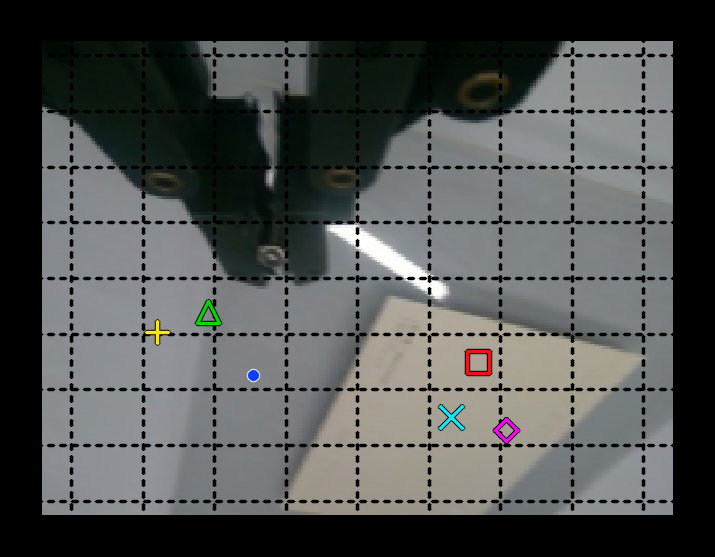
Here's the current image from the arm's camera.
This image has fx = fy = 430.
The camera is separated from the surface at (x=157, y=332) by 8 inches.
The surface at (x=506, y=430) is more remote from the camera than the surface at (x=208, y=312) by 2 inches.
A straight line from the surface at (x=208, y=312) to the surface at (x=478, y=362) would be 5 inches long.
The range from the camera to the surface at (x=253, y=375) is 9 inches.
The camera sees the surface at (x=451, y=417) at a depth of 10 inches.
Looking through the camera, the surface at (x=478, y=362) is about 9 inches away.
